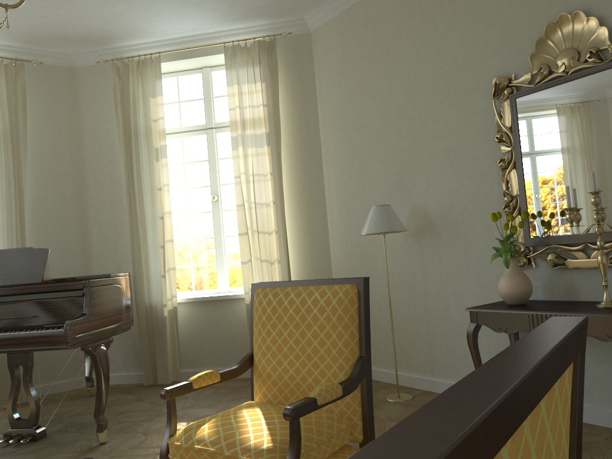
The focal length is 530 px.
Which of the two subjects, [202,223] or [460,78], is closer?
[460,78]

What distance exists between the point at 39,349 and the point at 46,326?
0.79 ft

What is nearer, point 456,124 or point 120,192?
point 456,124

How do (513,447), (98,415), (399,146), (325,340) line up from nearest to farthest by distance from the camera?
(513,447) < (325,340) < (98,415) < (399,146)

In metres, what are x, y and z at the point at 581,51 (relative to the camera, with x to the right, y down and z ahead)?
(1.70, -1.10, 3.27)

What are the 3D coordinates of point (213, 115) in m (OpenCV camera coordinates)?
(-1.04, -1.28, 5.92)

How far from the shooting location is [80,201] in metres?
5.81

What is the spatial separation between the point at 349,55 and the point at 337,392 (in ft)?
12.5

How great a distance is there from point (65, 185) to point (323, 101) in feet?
9.58

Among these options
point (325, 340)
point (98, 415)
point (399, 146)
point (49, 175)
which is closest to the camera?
point (325, 340)

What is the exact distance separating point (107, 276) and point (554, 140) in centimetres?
324

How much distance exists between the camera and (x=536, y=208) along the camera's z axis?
351 centimetres

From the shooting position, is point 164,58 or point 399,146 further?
point 164,58

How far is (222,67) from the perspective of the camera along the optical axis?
233 inches

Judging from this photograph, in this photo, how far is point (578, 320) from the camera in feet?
2.27

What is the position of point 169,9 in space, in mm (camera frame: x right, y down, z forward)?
(-1278, -2061, 4959)

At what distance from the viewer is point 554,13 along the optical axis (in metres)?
3.42

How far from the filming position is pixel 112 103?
5797 millimetres

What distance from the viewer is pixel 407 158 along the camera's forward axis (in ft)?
14.7

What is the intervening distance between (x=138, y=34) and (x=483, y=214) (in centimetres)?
389

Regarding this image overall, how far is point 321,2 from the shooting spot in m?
5.09

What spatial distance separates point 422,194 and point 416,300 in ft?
2.94

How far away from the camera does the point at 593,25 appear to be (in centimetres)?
320
